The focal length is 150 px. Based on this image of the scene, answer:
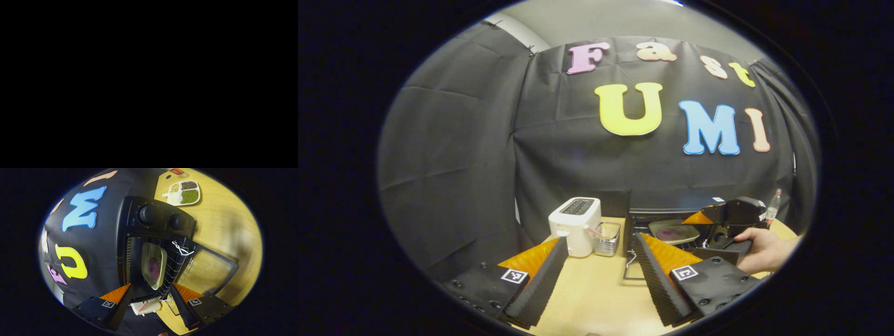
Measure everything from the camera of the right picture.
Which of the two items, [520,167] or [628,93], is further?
[520,167]

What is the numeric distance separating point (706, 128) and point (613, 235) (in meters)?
0.722

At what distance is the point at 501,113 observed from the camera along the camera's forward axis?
627mm

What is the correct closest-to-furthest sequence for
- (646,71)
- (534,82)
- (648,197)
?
(648,197) < (646,71) < (534,82)

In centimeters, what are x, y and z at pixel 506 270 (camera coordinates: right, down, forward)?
(-5.8, 7.2, 6.1)

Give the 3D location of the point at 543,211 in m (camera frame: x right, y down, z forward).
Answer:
(-0.296, 0.256, 0.780)

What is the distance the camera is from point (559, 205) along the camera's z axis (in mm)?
807

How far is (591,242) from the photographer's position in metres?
0.436

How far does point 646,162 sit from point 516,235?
2.757ft

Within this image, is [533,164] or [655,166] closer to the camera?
[655,166]

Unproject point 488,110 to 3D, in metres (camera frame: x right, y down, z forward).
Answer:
(-0.545, -0.347, 0.548)

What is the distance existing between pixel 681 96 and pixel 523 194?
3.549ft

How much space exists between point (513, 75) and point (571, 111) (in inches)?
20.41

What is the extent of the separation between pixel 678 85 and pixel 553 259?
0.920 metres

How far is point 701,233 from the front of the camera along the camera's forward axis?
14.03 inches

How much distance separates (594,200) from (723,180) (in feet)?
2.283

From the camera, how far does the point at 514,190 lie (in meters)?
0.723

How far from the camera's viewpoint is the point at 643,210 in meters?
0.386

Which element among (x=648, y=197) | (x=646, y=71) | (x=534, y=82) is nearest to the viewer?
(x=648, y=197)

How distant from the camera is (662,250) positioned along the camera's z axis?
99 mm

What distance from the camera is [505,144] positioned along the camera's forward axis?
26.04 inches

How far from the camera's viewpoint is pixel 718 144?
576 mm

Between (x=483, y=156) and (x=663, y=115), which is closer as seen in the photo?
(x=483, y=156)
